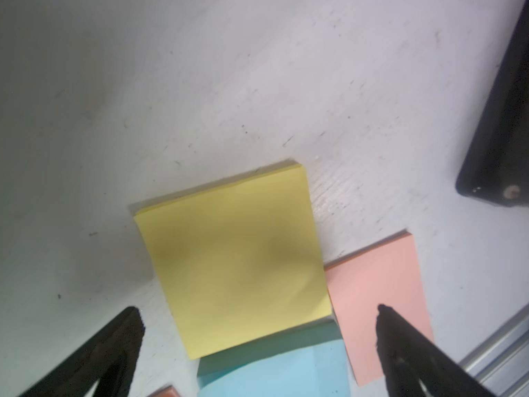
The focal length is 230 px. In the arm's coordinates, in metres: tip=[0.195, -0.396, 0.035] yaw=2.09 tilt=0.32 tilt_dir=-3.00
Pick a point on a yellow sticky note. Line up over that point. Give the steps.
Yellow sticky note: at (231, 239)
Where the gripper would land: (258, 284)
Error right in the image ≈ -0.012 m
Error up in the image ≈ 0.023 m
Image right, in the arm's axes = (cos(yaw), sin(yaw)) = (cos(2.09), sin(2.09)) = (-0.496, 0.868)
Image up, in the arm's axes = (-sin(yaw), cos(yaw)) = (-0.868, -0.496)
Move = error right × image right + error up × image up = -0.012 × (-0.496, 0.868) + 0.023 × (-0.868, -0.496) = (-0.014, -0.022) m
Target = tip + move = (0.195, -0.396) + (-0.014, -0.022) = (0.181, -0.418) m
Length of the move = √((-0.014)² + (-0.022)²) = 0.026 m
Lined up before moving (within 0.02 m)? 0.026 ≥ 0.02, so no
